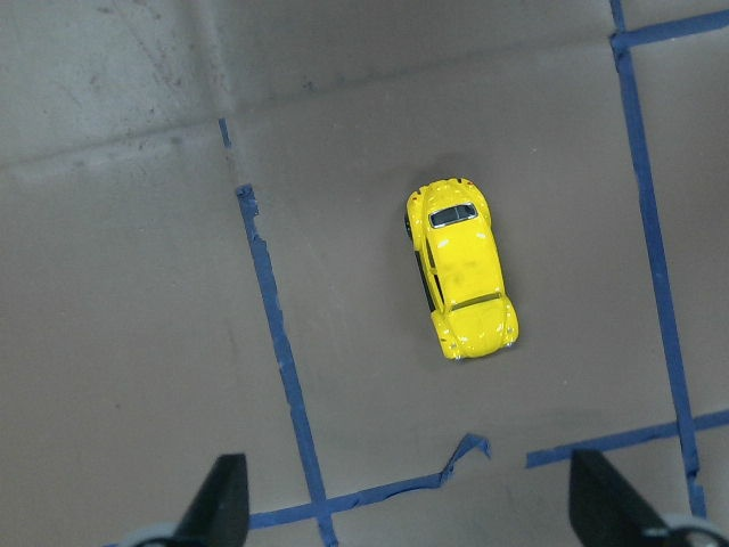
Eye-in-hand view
Ignoring left-right and up-down, how far ahead of the fingers along the approach axis is the car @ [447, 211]? Use centimetres. -> 14.3
To line the hand up with the car, how far left or right, and how far up or down? Use centimetres. Count left and down as positive. -> [-3.2, -8.0]
